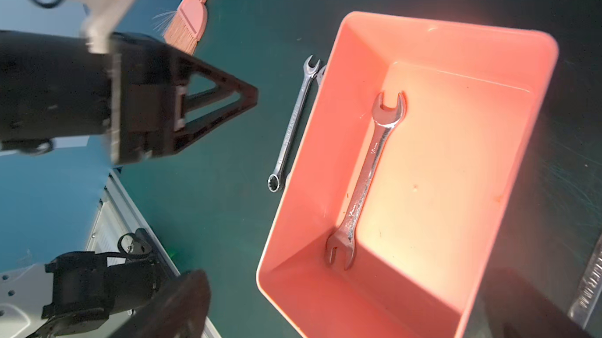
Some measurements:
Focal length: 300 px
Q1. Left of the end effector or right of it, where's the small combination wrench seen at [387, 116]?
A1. right

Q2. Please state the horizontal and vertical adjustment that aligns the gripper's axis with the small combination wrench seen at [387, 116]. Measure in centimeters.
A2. 4.8 centimeters right, then 3.4 centimeters down

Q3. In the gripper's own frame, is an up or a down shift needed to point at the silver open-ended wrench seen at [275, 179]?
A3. down

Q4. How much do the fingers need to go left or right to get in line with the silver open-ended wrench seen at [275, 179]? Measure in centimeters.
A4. 8.0 centimeters left

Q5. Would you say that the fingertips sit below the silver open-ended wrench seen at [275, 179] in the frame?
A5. yes

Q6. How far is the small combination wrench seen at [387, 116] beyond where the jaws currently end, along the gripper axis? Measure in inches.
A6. 8.2 inches

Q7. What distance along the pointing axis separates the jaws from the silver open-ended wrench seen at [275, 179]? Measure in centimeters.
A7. 24.5 centimeters

